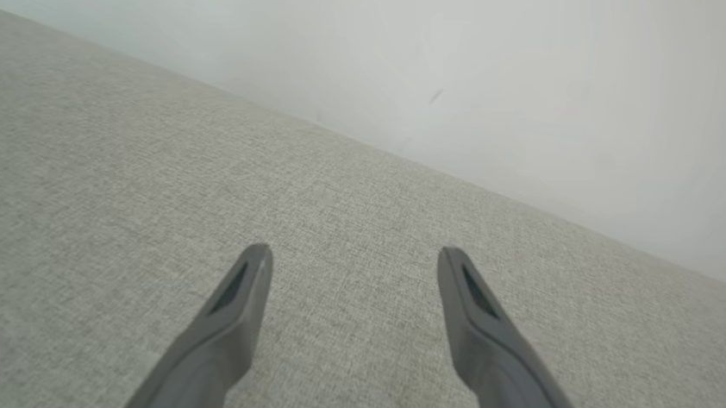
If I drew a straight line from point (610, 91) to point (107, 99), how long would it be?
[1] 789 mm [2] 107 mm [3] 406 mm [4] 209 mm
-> [3] 406 mm
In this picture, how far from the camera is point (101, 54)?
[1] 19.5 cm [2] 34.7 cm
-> [2] 34.7 cm
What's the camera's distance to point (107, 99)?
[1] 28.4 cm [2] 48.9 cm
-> [1] 28.4 cm
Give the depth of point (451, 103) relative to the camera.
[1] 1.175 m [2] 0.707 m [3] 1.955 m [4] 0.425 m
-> [4] 0.425 m
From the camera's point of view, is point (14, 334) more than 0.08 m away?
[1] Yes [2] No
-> [1] Yes
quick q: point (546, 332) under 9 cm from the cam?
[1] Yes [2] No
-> [2] No
